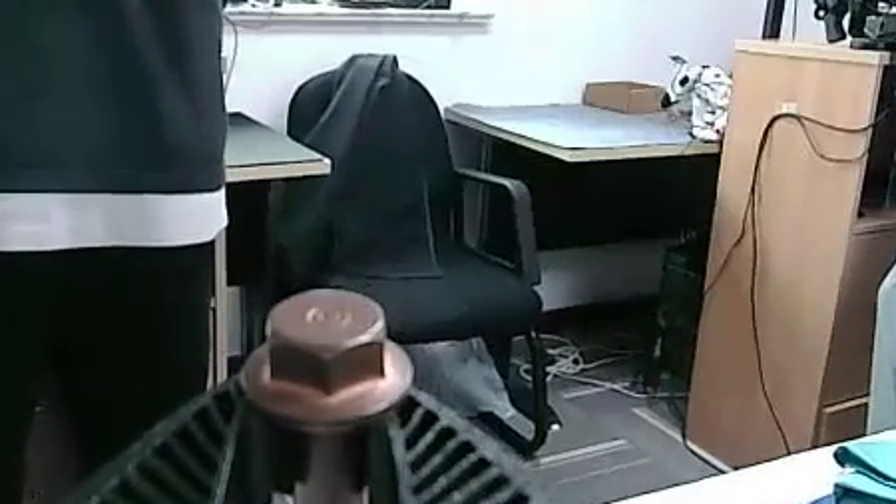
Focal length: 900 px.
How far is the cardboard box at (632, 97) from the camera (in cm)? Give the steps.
Real size ≈ 23.1 cm
Opposite edges: (584, 97), (664, 97)
Apparent size = 664 - 584 = 80 px
Depth = focal length * real size / apparent size = 900 * 23.1 / 80 = 259.9 cm
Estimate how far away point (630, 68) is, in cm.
280.8
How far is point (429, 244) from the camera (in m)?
2.280
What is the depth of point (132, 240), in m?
0.887
